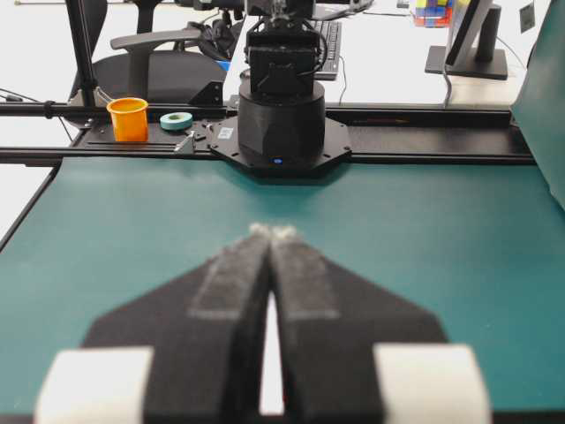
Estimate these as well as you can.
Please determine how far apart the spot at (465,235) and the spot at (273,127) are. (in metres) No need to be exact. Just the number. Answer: 0.27
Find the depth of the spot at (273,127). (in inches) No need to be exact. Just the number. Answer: 29
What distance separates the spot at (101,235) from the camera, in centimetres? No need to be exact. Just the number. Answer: 65
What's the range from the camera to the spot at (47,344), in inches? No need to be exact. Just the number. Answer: 20
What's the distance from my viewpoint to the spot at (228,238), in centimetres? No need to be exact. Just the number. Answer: 65
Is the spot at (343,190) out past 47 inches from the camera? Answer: no
